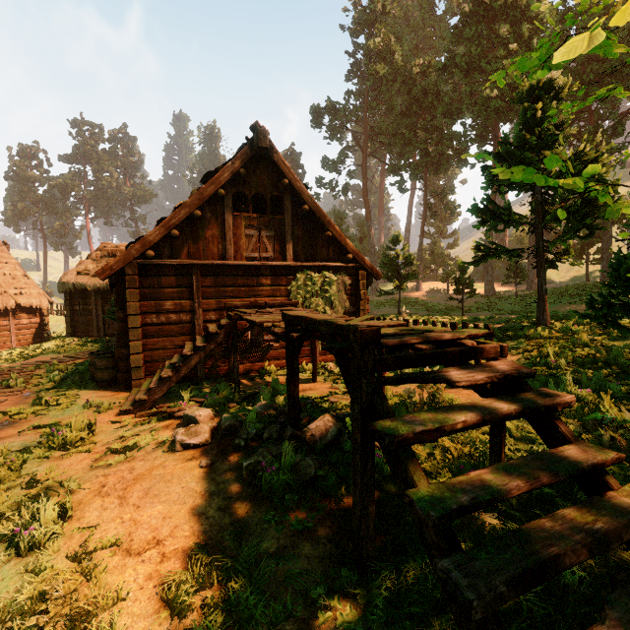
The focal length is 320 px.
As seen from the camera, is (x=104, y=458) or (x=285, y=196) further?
(x=285, y=196)

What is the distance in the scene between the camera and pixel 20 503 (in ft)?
12.7

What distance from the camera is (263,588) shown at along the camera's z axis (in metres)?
2.46

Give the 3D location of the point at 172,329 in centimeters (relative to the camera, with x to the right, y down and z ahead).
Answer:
(-430, 43, 953)

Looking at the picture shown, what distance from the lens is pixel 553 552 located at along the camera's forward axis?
5.29 ft

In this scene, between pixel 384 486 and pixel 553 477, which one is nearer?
pixel 553 477

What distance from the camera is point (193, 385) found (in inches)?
367

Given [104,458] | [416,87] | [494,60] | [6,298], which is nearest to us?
[104,458]

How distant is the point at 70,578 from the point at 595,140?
1554 centimetres

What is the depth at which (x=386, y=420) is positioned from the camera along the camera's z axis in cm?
212

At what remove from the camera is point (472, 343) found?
3.10 meters

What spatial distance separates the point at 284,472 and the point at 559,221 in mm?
12335

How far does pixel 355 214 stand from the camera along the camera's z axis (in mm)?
79812

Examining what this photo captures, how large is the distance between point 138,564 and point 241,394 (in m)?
5.35

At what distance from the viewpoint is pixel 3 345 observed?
2078 centimetres

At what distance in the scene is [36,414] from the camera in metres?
7.33

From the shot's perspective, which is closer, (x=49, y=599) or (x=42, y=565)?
(x=49, y=599)

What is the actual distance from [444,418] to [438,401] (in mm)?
2894

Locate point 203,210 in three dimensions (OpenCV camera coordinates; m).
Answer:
(-3.56, -3.34, 10.02)

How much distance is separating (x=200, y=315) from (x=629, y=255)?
10.2 meters

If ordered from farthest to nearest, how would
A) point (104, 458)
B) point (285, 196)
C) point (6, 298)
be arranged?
point (6, 298) > point (285, 196) > point (104, 458)

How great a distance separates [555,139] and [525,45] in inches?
912

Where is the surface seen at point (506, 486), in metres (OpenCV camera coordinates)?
(1.15, 1.03, 1.89)
